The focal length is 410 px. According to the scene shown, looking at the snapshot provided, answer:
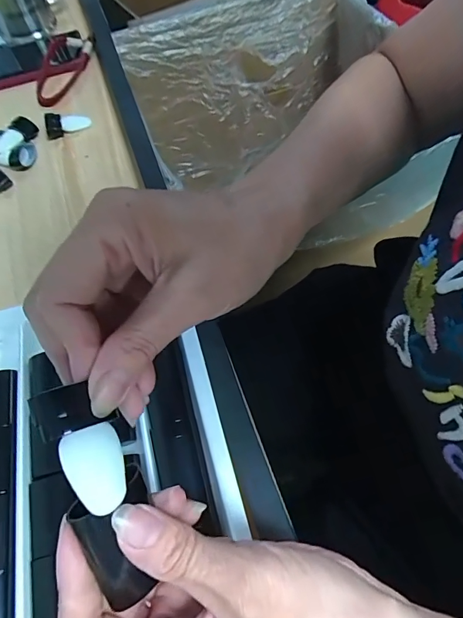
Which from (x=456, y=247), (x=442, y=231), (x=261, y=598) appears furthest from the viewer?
(x=442, y=231)

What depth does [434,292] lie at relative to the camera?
0.249 m

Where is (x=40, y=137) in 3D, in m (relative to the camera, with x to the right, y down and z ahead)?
(-0.226, -0.203, 0.480)

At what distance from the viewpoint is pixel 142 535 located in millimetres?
159

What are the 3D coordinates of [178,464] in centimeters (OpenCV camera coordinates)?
(-3.6, 10.5, 27.4)

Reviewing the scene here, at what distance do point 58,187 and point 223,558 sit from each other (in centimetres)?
42.0

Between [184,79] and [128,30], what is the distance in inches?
4.57

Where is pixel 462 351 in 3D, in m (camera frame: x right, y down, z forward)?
(0.129, 0.024, 0.228)

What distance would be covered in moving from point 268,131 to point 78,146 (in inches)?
19.00

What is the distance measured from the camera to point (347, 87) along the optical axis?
11.88 inches

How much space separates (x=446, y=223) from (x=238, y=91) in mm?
633

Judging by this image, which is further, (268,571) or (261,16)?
(261,16)

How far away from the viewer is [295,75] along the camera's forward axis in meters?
0.793

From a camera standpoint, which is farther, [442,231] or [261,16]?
[261,16]

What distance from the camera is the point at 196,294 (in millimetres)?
167

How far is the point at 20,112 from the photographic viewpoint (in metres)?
0.570

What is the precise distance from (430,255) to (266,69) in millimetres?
640

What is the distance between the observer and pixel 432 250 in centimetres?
27.1

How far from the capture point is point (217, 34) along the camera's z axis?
70.7 centimetres

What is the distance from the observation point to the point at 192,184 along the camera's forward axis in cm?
91.6

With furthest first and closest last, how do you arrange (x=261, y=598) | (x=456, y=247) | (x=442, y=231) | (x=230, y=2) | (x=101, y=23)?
(x=230, y=2), (x=101, y=23), (x=442, y=231), (x=456, y=247), (x=261, y=598)

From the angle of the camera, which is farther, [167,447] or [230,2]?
[230,2]

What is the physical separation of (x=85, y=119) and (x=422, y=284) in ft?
1.415
